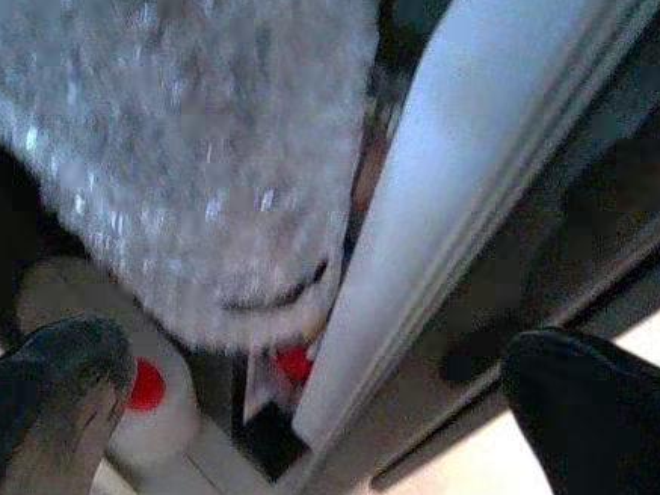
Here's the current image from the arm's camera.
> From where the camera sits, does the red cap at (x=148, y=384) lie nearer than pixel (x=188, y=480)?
Yes
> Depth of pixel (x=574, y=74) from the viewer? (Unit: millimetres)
119 millimetres
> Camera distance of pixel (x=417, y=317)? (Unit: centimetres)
22.1 centimetres
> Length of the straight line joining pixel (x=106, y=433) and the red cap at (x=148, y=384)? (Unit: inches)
17.6 inches
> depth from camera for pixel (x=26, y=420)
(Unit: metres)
0.064 metres
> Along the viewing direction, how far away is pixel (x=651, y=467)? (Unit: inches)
2.9 inches
